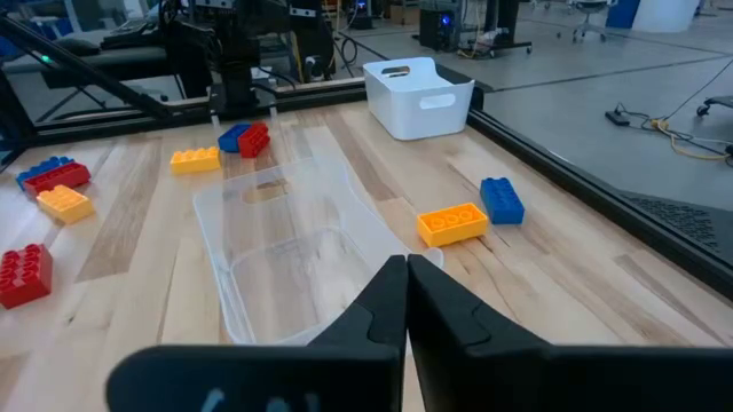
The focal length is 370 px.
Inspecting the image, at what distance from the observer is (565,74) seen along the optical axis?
3941mm

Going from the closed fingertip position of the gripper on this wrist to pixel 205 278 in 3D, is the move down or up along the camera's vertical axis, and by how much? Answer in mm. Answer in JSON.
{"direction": "down", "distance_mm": 47}

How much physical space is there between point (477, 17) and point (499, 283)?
557.7 centimetres

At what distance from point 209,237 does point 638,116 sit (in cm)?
354.1

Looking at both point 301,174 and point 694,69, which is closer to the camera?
point 301,174

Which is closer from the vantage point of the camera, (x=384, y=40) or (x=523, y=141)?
(x=523, y=141)

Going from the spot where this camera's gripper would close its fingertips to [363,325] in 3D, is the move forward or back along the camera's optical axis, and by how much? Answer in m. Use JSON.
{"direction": "back", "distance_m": 0.045}

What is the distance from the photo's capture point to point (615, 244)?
1.194 ft

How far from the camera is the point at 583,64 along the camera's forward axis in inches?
166.72

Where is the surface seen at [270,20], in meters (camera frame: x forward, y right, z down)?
(0.495, -0.136, -0.255)

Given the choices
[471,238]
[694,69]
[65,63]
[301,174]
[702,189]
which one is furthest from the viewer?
[694,69]

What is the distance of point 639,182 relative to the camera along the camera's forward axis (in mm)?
2140

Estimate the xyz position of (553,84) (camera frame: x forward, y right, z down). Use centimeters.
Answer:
(371.0, 184.3, -126.0)

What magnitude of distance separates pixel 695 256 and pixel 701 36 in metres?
6.590

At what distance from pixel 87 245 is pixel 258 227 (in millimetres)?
181

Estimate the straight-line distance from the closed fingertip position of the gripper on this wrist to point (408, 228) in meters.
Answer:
0.292

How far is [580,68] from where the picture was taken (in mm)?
4153

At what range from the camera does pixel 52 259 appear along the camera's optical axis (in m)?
0.369

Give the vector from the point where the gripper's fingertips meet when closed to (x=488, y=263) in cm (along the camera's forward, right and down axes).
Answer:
(23.8, 10.0, 3.4)

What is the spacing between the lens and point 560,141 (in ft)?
8.638

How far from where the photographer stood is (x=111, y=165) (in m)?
0.555

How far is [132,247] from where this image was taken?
1.266 feet

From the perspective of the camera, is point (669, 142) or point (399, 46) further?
point (399, 46)

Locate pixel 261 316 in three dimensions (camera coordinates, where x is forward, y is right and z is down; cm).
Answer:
(30.4, -9.1, 8.9)

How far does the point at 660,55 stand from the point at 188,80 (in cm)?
545.1

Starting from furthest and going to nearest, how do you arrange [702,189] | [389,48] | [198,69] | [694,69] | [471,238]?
[389,48]
[694,69]
[702,189]
[198,69]
[471,238]

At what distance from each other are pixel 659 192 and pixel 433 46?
3.834 meters
